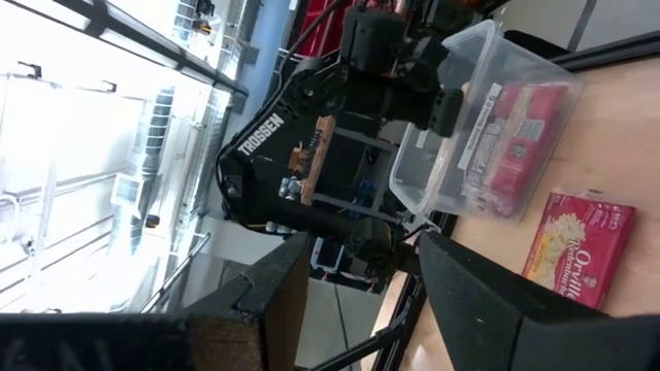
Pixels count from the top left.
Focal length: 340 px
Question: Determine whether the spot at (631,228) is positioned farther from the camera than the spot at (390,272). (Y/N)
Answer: N.

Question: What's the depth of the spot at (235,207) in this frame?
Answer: Around 54.3 cm.

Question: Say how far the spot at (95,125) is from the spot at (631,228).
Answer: Around 388.6 cm.

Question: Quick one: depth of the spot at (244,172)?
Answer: Around 52.8 cm.

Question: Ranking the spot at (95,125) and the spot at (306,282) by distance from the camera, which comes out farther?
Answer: The spot at (95,125).

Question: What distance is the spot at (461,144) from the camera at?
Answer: Around 40.3 cm.

